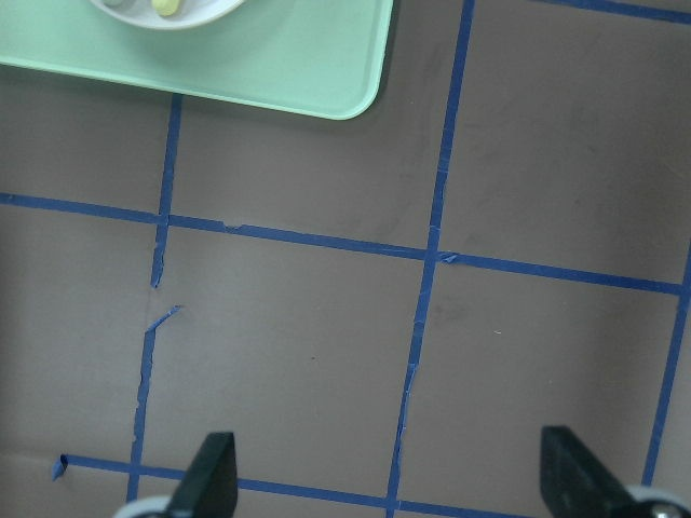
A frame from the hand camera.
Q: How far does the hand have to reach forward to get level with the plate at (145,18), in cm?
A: roughly 29.7 cm
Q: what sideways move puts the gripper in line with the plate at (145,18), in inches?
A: left 7.5 in
